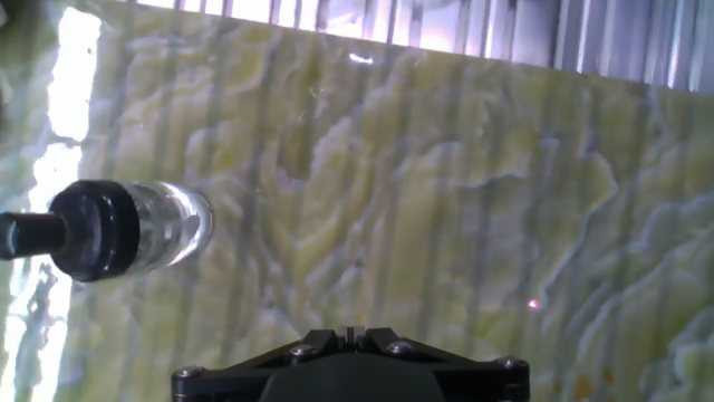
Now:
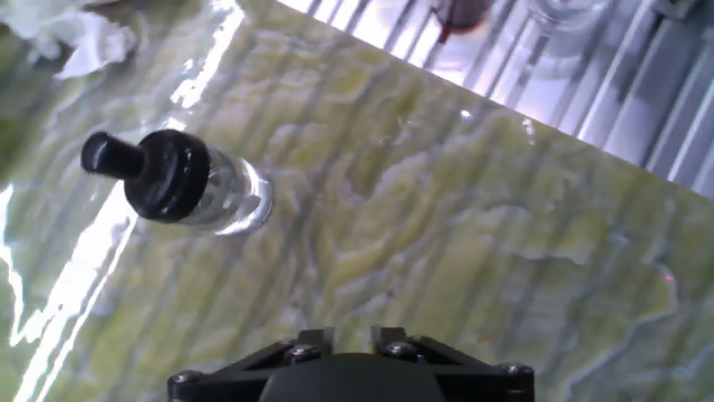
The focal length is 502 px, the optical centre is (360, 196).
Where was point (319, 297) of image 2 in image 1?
[291, 290]
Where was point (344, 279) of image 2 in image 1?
[310, 265]
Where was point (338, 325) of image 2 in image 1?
[318, 311]
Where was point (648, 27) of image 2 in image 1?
out of view
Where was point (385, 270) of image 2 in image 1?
[348, 245]
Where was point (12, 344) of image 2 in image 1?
out of view
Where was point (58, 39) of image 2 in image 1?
out of view
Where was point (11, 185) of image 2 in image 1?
out of view
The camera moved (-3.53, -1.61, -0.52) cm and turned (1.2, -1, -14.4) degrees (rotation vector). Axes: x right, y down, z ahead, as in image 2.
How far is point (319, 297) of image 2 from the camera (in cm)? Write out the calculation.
Match in image 1: (291, 290)
Lens distortion: small
With the camera's turn undone = (291, 290) rotated by (-1.2, 1, 14.4) degrees = (277, 281)
Disparity in x = 277 - 319 = -42 px
Pixels from centre = 277 - 360 = -83 px
Depth = (focal length × move right - pixels from centre × move ahead) / disparity = (502 × (-3.53) - (-83) × (-0.52)) / (-42) = (-1772.06 - 43.16) / (-42) = -1815.22 / (-42) = 43.2 cm
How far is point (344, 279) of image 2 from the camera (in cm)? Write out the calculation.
Match in image 1: (310, 265)
Lens distortion: small
With the camera's turn undone = (310, 265) rotated by (-1.2, 1, 14.4) degrees = (302, 262)
Disparity in x = 302 - 344 = -42 px
Pixels from centre = 302 - 360 = -58 px
Depth = (focal length × move right - pixels from centre × move ahead) / disparity = (502 × (-3.53) - (-58) × (-0.52)) / (-42) = (-1772.06 - 30.16) / (-42) = -1802.22 / (-42) = 42.9 cm
